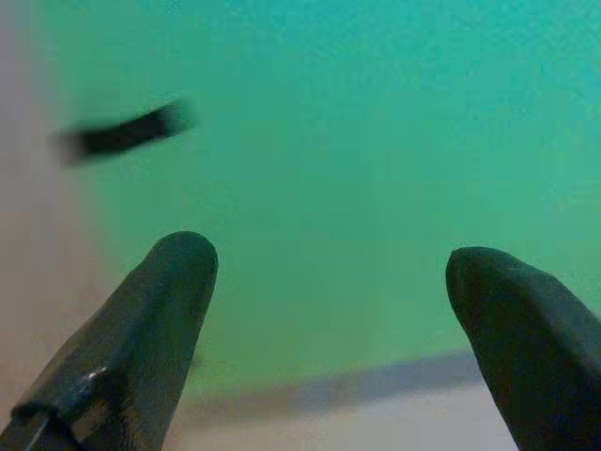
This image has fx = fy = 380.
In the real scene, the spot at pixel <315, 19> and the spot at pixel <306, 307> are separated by 15.4 centimeters, point to point.
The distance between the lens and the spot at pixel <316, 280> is 22.4 centimeters.
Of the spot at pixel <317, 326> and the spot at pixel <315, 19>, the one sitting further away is the spot at pixel <317, 326>.
